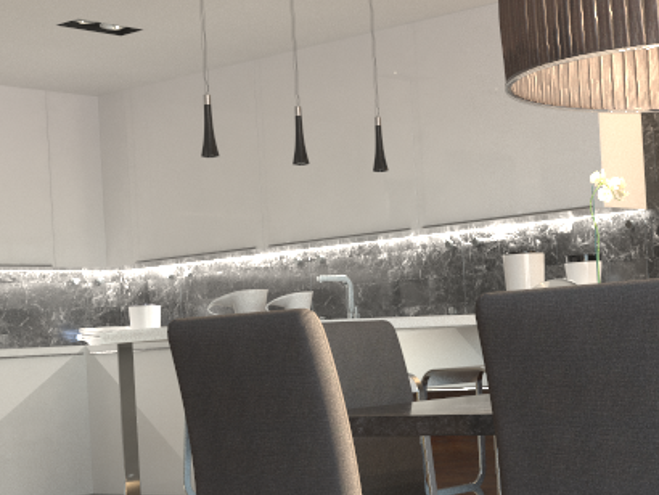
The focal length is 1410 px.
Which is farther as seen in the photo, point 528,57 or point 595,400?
point 528,57

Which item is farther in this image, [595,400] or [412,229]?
[412,229]

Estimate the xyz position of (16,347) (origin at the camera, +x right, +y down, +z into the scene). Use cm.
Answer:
(-181, 60, 888)

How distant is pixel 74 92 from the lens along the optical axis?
8865 mm

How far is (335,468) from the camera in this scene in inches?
91.2

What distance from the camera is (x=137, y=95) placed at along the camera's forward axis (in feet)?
28.7

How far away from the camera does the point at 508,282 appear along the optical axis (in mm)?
6413

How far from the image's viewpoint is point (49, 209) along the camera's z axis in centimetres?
872

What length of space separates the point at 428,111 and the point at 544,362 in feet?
17.0

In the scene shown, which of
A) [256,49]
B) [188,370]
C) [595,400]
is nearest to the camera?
[595,400]

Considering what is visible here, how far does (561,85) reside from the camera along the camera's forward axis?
116 inches

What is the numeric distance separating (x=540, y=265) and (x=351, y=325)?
2894mm

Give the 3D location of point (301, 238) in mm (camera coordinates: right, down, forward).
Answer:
(-139, -45, 7741)

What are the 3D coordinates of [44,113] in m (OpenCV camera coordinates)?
(-1.62, -0.77, 8.76)

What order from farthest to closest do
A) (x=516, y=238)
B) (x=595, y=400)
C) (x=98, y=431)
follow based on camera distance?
(x=98, y=431), (x=516, y=238), (x=595, y=400)

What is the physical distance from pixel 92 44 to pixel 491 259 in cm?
227

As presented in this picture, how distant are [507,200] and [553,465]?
4.80m

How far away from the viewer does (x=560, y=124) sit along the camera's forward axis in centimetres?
651

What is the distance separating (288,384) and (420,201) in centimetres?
483

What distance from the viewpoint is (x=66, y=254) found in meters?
8.77

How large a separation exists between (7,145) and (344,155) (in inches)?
84.7

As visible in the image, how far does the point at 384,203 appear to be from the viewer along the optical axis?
730 centimetres

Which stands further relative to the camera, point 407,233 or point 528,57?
point 407,233
